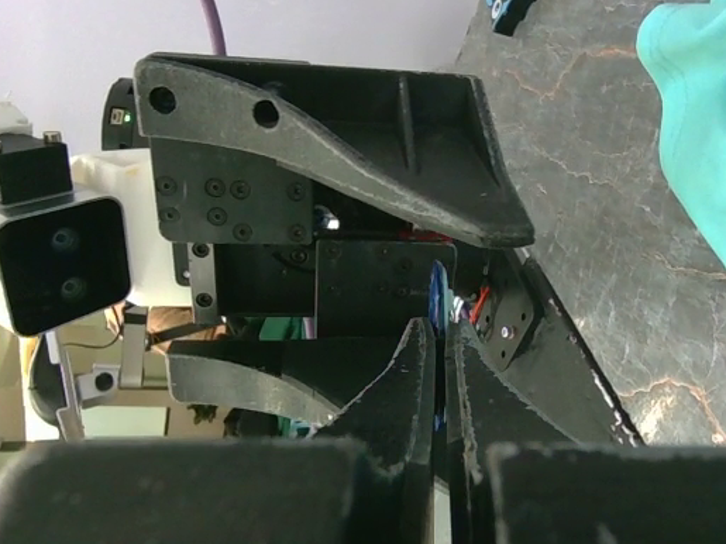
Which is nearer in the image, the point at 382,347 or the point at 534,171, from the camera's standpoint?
the point at 382,347

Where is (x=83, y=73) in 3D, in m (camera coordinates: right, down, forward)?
(-0.289, -0.208, 0.681)

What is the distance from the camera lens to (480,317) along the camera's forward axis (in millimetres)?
511

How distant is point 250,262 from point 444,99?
0.089m

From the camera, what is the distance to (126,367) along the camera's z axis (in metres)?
0.872

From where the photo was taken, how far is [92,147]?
0.734 m

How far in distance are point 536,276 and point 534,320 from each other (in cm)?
3.5

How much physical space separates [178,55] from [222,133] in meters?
0.027

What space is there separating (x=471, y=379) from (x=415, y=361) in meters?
0.014

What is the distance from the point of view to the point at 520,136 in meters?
0.492

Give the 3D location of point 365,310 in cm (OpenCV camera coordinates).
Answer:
(0.2, 1.4, 22.2)

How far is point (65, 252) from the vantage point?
21.3cm

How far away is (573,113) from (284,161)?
12.46 inches

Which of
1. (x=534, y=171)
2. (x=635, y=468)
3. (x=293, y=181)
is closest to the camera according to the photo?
(x=635, y=468)

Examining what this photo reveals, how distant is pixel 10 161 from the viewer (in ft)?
0.666

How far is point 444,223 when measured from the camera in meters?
0.135

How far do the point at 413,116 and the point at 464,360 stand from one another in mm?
102

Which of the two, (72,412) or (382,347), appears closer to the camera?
(382,347)

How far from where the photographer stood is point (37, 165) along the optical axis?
0.209m

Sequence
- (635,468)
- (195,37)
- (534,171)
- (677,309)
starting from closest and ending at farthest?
(635,468) < (677,309) < (534,171) < (195,37)

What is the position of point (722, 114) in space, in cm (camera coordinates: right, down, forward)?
(17.1, -7.5, 26.7)

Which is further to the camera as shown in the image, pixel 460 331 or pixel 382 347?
pixel 382 347

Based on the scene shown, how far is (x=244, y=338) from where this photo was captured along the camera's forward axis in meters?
0.224
